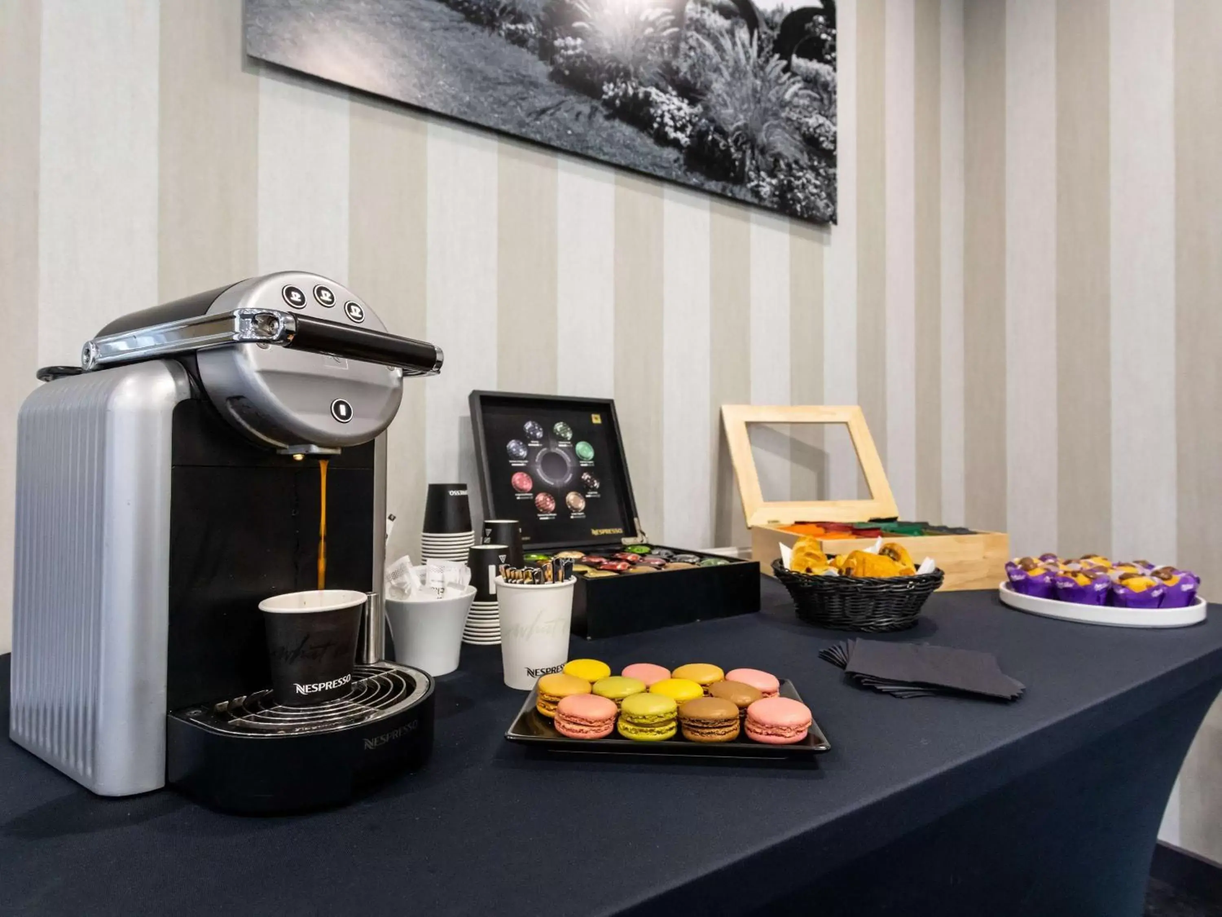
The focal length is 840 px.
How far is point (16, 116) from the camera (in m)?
0.795
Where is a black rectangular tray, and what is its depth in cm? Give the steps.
Location: (673, 747)
Edge pixels: (505, 735), (830, 745)
Apparent size = √((830 − 505)² + (745 − 735)²) = 325 px
Actual size ≈ 21.3 cm
Depth = focal length × actual size ÷ apparent size = 840 × 21.3 ÷ 325 = 55.1 cm
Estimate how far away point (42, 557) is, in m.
0.557
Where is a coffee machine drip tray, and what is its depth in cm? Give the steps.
Location: (301, 743)
Edge pixels: (166, 770), (433, 717)
Apparent size = √((433 − 166)² + (770 − 717)²) = 272 px
Actual size ≈ 15.9 cm
Depth = focal length × actual size ÷ apparent size = 840 × 15.9 ÷ 272 = 49.1 cm
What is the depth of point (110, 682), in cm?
49.7
